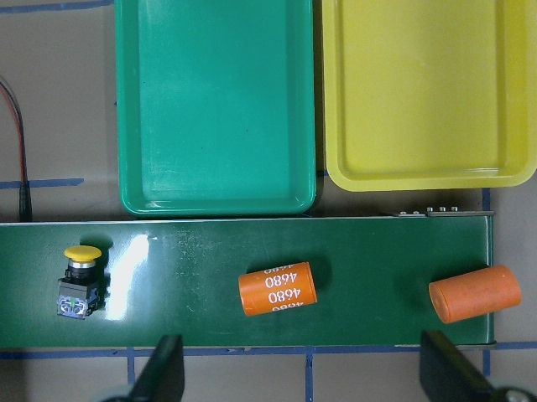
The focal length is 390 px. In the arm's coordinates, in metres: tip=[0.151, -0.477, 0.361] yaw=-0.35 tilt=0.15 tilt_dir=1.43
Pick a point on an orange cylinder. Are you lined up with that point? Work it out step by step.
Orange cylinder: at (282, 288)
Spot straight below the gripper: (289, 258)
Error right in the image ≈ -0.009 m
Error up in the image ≈ -0.030 m
Image right, in the arm's axes = (cos(yaw), sin(yaw)) = (cos(-0.35), sin(-0.35)) = (0.939, -0.343)
Image up, in the arm's axes = (-sin(yaw), cos(yaw)) = (0.343, 0.939)
Move = error right × image right + error up × image up = -0.009 × (0.939, -0.343) + (-0.030) × (0.343, 0.939) = (-0.019, -0.025) m
Target = tip + move = (0.151, -0.477) + (-0.019, -0.025) = (0.132, -0.502) m
Distance to move = √((-0.019)² + (-0.025)²) = 0.031 m
Lined up (within 0.02 m)? 0.031 ≥ 0.02, so no
